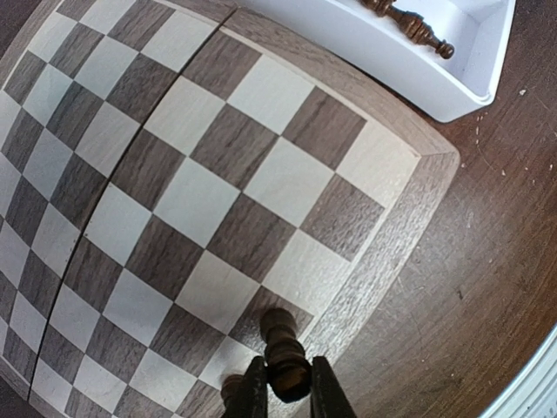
Seen from the camera, which is farther off, the spot at pixel (285, 297) or the spot at pixel (499, 320)? The more distant is the spot at pixel (499, 320).
Does the camera see the spot at pixel (392, 114) from a shorter distance than the spot at pixel (499, 192)? yes
Depth reading at the spot at pixel (67, 97)? No need to be exact. I'd say 12 cm.
What's the depth of the spot at pixel (38, 266) in this frame? No need to be exact. Approximately 12 cm.
The spot at pixel (460, 118) is less than 8 cm from camera, true? no
